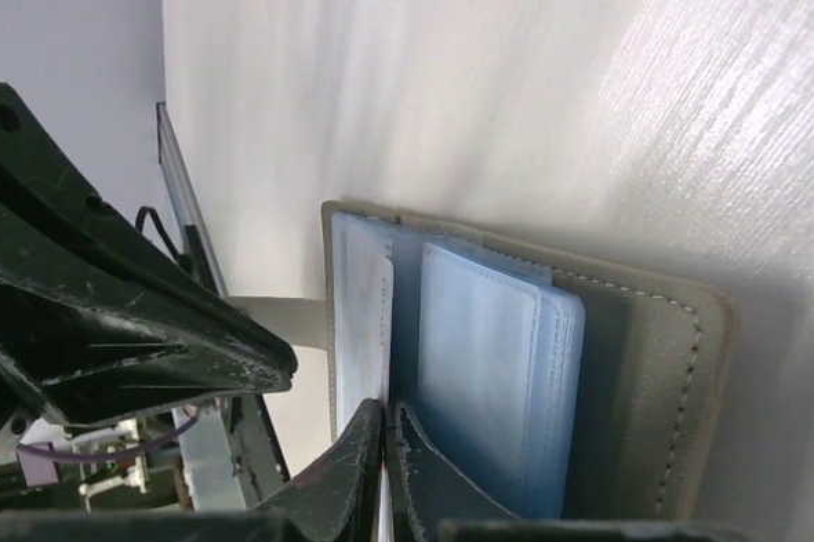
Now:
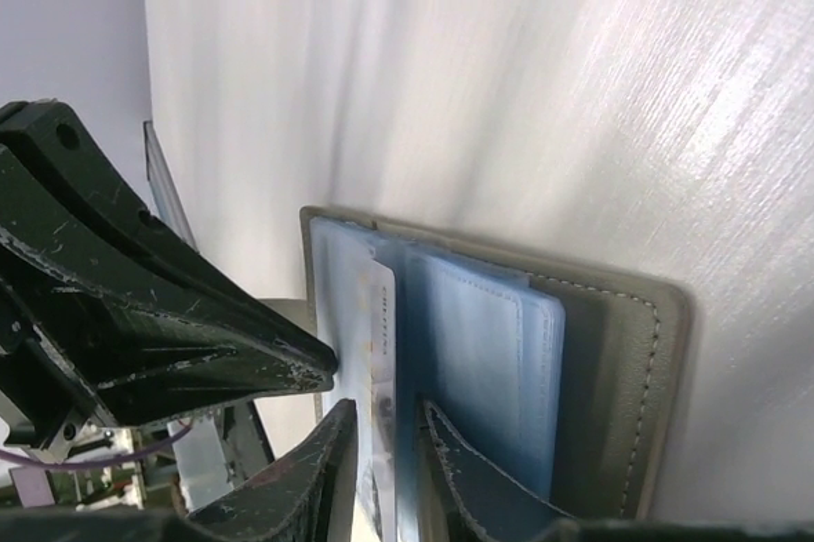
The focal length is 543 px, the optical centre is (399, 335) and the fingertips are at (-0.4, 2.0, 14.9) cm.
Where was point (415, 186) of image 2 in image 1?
[442, 178]
